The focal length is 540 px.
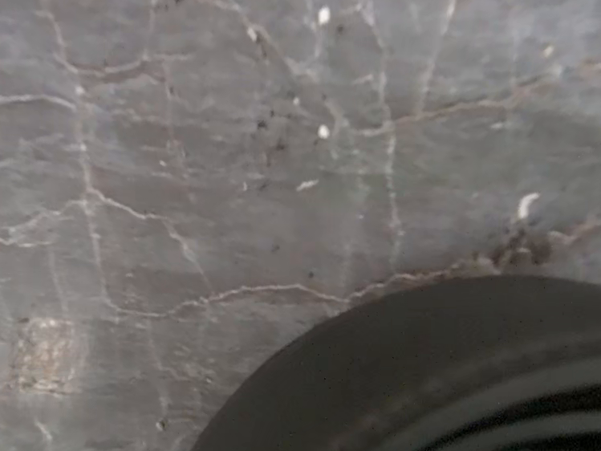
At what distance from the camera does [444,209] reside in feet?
0.26

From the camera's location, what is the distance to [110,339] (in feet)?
0.25

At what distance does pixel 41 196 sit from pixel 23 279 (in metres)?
0.01

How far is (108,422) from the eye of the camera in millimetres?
78

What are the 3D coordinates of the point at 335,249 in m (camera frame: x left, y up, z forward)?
(-0.004, -0.004, 0.079)

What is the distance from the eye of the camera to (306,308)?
8.0 centimetres

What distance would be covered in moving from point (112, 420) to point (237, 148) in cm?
4.3

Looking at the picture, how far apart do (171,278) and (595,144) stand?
0.06 m

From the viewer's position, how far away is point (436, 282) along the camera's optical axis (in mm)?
82

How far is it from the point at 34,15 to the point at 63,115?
1.2 cm

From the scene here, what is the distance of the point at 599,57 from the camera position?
79mm

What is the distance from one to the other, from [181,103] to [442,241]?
4.0cm

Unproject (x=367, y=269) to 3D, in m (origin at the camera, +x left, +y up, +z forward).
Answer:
(-0.009, -0.006, 0.080)

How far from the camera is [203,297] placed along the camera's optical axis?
7.7cm

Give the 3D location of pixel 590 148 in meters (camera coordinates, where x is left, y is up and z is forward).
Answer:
(-0.037, 0.009, 0.081)

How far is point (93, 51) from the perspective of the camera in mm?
70

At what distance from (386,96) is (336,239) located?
18 millimetres

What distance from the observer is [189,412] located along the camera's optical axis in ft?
0.26
